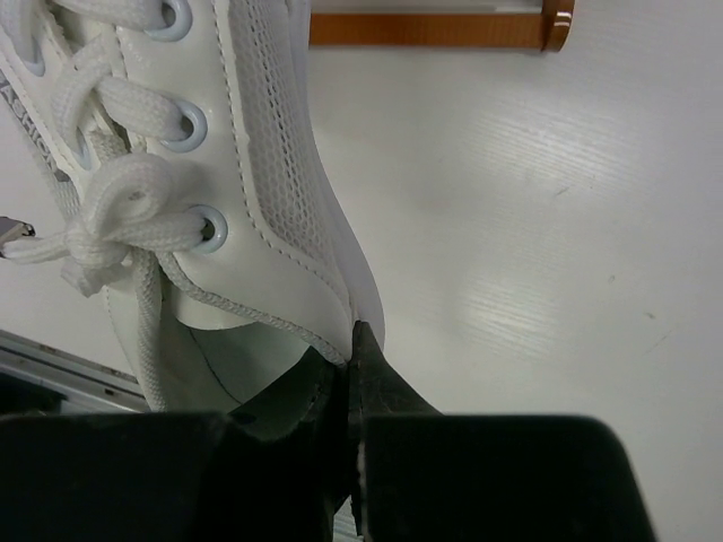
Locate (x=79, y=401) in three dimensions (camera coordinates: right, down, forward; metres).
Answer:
(-0.298, 0.133, 0.463)

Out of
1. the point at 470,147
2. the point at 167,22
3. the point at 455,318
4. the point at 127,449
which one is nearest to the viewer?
the point at 127,449

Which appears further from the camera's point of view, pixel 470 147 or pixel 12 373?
pixel 12 373

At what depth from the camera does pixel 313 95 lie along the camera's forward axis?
13.62 inches

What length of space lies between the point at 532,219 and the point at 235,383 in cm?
27.8

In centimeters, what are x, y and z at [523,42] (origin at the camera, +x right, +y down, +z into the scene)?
(10.7, -15.6, 29.7)

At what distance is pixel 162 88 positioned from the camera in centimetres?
8.8

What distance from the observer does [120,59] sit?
0.086 meters

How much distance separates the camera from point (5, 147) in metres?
0.399

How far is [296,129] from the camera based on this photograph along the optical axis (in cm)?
10.4

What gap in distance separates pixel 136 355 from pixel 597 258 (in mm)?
338

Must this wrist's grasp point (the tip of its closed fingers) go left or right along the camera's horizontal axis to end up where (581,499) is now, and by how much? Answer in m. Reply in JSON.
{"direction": "right", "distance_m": 0.020}

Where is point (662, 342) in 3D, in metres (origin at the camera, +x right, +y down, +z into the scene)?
(0.244, 0.056, 0.360)

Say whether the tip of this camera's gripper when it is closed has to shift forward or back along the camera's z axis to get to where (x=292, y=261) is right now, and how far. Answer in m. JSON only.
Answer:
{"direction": "back", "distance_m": 0.044}

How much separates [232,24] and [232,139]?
0.022 m

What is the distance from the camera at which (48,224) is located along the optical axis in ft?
1.358

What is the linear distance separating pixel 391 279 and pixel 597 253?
16.4 cm

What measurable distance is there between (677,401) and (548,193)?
212 millimetres

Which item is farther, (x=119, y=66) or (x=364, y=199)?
(x=364, y=199)

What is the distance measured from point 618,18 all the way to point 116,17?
13.16 inches

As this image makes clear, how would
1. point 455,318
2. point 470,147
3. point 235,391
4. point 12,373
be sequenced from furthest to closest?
1. point 12,373
2. point 455,318
3. point 470,147
4. point 235,391

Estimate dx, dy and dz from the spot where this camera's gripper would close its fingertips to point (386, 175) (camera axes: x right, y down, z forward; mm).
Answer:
(24, -98, 206)

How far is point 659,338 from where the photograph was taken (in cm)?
36.0

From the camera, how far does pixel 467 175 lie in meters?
0.345

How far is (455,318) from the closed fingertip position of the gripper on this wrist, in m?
0.247

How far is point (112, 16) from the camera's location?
8.2 cm

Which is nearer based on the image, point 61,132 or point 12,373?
point 61,132
